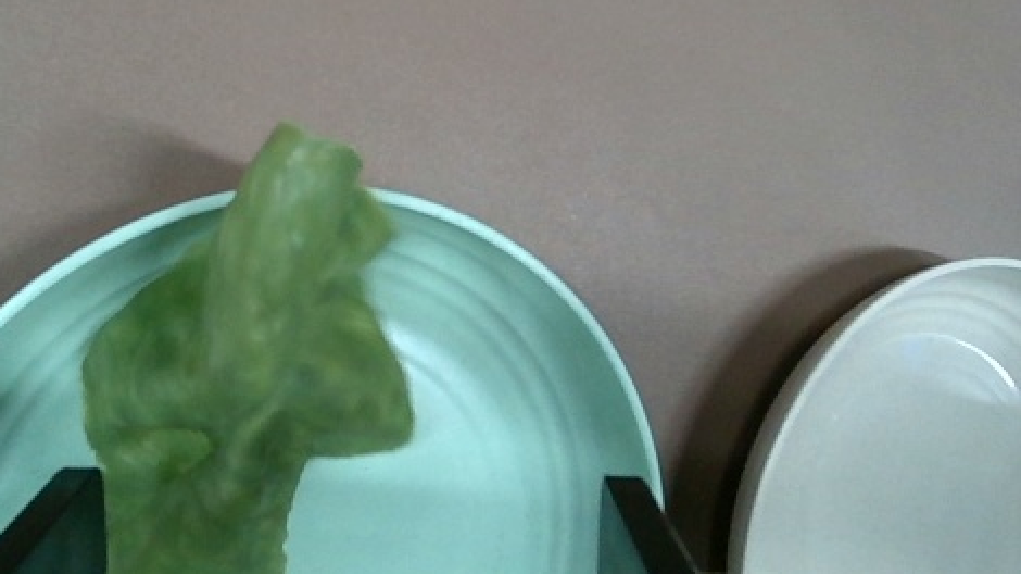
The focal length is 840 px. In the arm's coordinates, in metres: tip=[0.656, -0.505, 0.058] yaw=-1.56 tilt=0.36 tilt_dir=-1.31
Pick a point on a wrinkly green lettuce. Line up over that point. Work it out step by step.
Wrinkly green lettuce: pixel (237, 416)
Where the gripper would land: (322, 476)
Offset right in the image ≈ -0.020 m
Offset up in the image ≈ 0.018 m
Image right, in the arm's axes = (cos(yaw), sin(yaw)) = (cos(-1.56), sin(-1.56)) = (0.011, -1.000)
Image up, in the arm's axes = (-sin(yaw), cos(yaw)) = (1.000, 0.011)
Move = offset right · image right + offset up · image up = -0.020 · (0.011, -1.000) + 0.018 · (1.000, 0.011) = (0.018, 0.020) m
Target = tip + move = (0.656, -0.505) + (0.018, 0.020) = (0.674, -0.485) m
Length of the move = √(0.018² + 0.020²) = 0.027 m
Already lined up (within 0.02 m)? 0.027 ≥ 0.02, so no
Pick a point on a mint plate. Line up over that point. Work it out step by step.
Mint plate: pixel (509, 533)
Where the gripper would land: (322, 476)
Offset right in the image ≈ 0.061 m
Offset up in the image ≈ -0.033 m
Image right, in the arm's axes = (cos(yaw), sin(yaw)) = (cos(-1.56), sin(-1.56)) = (0.011, -1.000)
Image up, in the arm's axes = (-sin(yaw), cos(yaw)) = (1.000, 0.011)
Move = offset right · image right + offset up · image up = 0.061 · (0.011, -1.000) + (-0.033) · (1.000, 0.011) = (-0.032, -0.061) m
Target = tip + move = (0.656, -0.505) + (-0.032, -0.061) = (0.624, -0.566) m
Length of the move = √((-0.032)² + (-0.061)²) = 0.069 m
Already lined up (within 0.02 m)? 0.069 ≥ 0.02, so no
